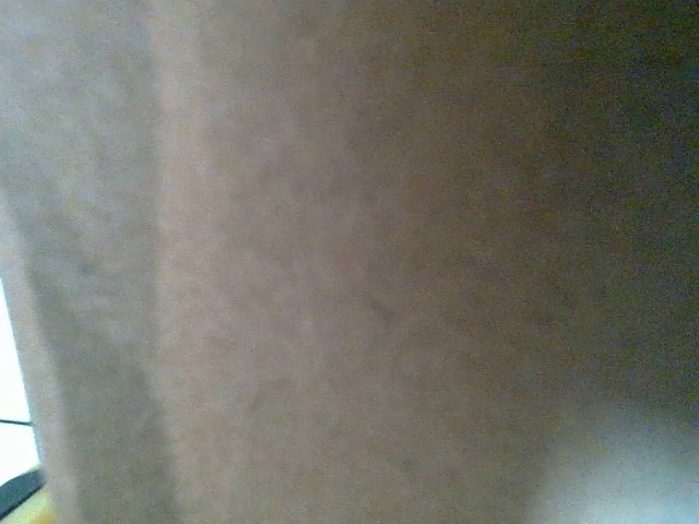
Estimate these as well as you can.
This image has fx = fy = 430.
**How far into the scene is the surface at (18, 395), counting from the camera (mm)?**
266 mm

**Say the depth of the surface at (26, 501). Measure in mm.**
57 mm

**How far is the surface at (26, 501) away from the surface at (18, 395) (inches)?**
10.6 in

